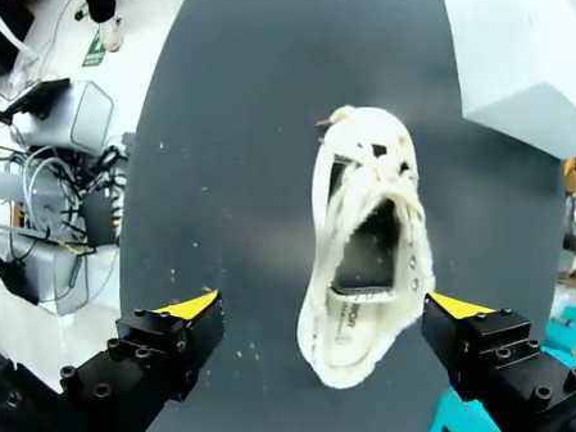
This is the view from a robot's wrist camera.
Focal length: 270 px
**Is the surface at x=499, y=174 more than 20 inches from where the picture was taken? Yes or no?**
No.

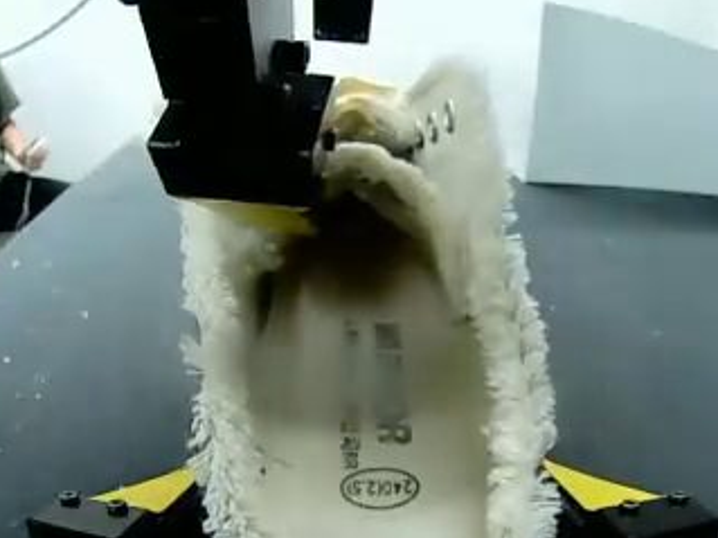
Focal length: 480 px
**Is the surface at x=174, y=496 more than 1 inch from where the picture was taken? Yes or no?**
Yes.

